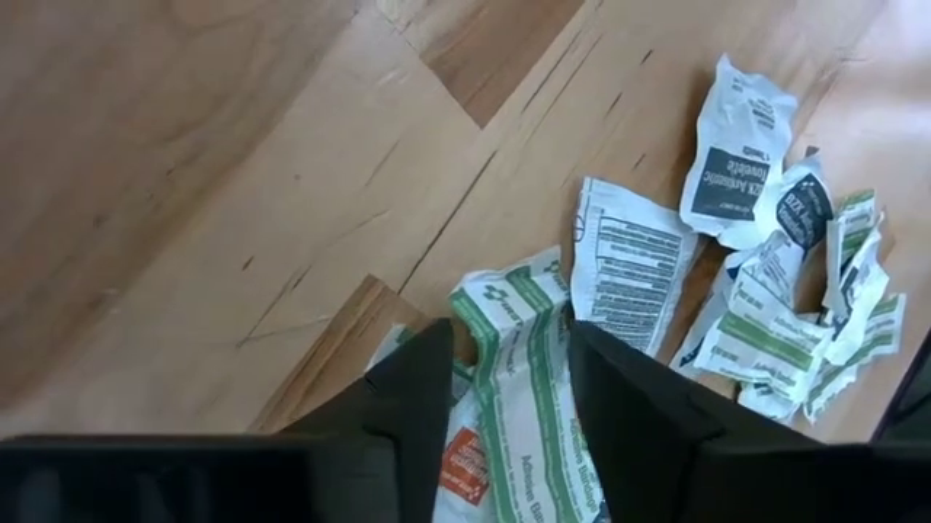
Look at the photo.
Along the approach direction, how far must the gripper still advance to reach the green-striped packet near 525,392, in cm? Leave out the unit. 0.8
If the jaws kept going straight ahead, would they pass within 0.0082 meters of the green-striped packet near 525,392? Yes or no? No.
